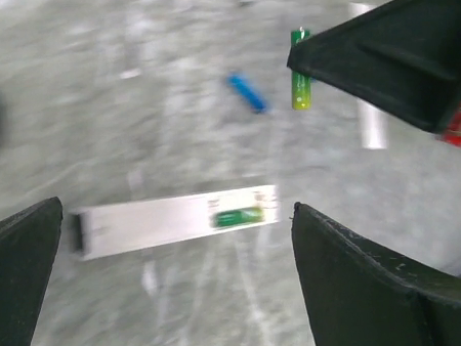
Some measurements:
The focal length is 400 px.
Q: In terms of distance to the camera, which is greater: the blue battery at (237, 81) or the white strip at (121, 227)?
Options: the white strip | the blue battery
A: the blue battery
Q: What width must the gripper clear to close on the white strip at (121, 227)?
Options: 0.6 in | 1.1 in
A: 1.1 in
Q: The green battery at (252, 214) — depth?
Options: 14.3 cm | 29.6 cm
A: 29.6 cm
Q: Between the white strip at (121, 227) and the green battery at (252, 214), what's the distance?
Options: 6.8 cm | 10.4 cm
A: 10.4 cm
